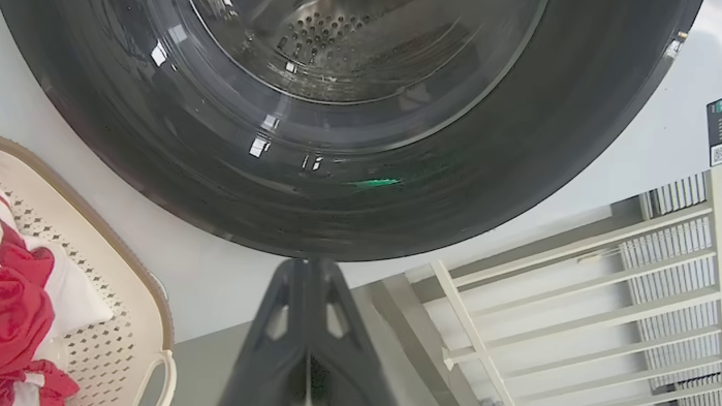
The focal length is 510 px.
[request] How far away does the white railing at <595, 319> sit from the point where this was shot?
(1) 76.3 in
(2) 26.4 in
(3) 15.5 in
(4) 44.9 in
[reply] (1) 76.3 in
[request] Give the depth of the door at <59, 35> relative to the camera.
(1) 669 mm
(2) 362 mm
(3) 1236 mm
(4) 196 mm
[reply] (2) 362 mm
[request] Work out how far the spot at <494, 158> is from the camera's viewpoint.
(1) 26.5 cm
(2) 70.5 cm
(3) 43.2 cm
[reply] (3) 43.2 cm
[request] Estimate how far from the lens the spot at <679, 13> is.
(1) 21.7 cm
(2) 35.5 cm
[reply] (2) 35.5 cm
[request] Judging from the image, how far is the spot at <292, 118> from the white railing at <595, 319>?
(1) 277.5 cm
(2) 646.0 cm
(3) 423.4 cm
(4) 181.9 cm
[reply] (4) 181.9 cm
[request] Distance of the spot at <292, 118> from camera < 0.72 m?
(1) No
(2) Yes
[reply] (2) Yes
